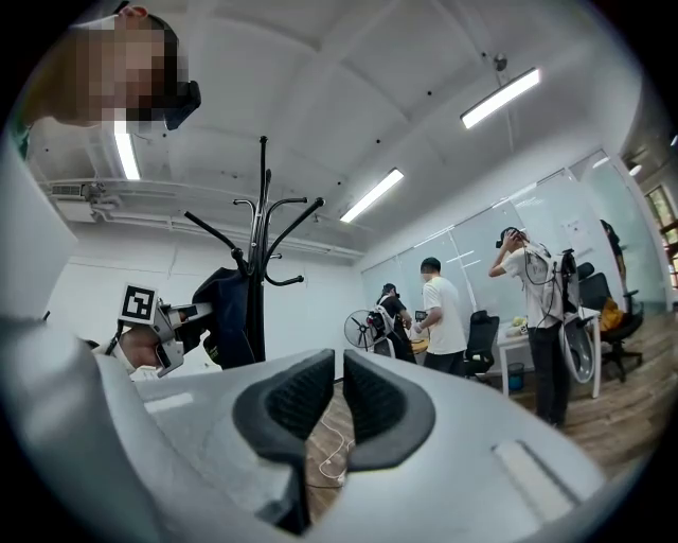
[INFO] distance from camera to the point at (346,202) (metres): 3.561
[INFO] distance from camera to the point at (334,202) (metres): 3.526
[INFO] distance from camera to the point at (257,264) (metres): 0.369
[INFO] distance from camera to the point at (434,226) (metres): 2.714
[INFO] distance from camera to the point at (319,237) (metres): 3.656
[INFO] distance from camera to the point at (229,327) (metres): 0.272
